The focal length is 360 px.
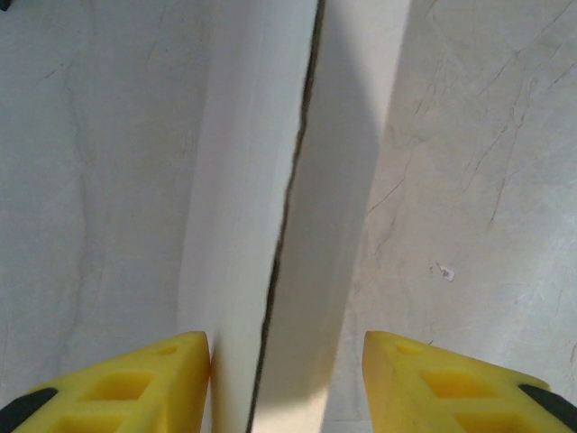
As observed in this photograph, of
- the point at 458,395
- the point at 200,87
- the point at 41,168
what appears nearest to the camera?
the point at 458,395

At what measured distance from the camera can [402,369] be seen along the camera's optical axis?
6.9cm

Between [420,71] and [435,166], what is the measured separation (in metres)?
0.052

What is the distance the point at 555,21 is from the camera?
0.178 m

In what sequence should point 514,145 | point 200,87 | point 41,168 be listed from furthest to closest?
1. point 41,168
2. point 200,87
3. point 514,145

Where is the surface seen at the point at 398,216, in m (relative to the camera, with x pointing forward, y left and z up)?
(0.193, -0.063, 0.000)

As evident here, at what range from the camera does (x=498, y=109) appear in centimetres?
18.3

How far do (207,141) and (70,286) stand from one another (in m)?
0.138

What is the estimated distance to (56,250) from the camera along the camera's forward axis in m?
0.238

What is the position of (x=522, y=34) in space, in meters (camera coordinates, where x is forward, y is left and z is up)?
(0.181, -0.124, 0.095)

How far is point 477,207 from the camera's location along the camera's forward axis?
0.185 meters

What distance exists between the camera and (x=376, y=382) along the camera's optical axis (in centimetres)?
8.2

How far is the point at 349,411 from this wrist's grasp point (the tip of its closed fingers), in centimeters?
13.3

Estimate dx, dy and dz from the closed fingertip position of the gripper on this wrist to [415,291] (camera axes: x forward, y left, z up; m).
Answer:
(0.098, -0.071, -0.005)

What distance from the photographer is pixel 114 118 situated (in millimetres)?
230

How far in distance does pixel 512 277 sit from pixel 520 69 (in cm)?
10.8

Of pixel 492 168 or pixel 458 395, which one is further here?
pixel 492 168

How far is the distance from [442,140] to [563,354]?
0.124m

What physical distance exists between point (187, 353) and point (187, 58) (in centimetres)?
19.5

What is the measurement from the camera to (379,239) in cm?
19.5

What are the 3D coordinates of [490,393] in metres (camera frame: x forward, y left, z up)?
(0.062, -0.037, -0.031)

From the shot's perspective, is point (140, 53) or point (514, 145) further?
point (140, 53)

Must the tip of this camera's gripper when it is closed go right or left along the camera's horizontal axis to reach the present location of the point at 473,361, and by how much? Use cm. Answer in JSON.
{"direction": "right", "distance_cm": 3.9}

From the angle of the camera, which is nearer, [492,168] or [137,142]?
[492,168]

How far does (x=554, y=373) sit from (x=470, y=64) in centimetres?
16.5

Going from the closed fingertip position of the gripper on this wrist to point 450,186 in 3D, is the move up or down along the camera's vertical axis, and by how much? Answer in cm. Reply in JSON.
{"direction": "up", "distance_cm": 5.2}

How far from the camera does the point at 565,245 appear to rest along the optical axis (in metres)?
0.177
